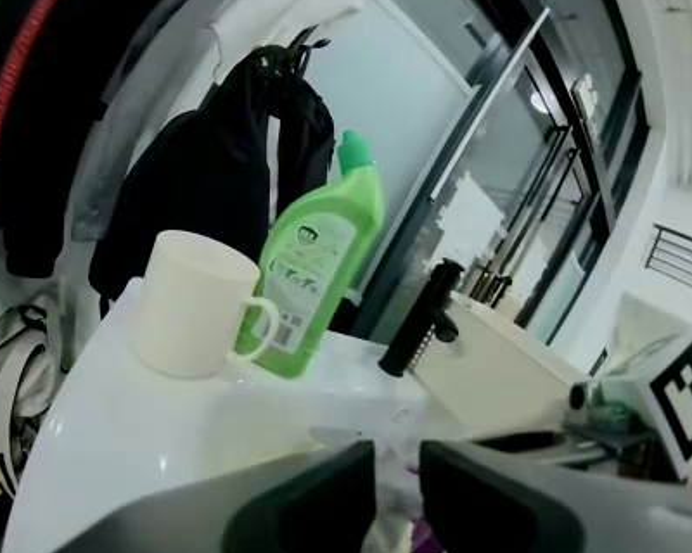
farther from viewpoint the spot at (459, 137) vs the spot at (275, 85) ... the spot at (459, 137)
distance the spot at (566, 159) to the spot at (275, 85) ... 215.4 centimetres
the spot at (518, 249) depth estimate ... 154.0 centimetres
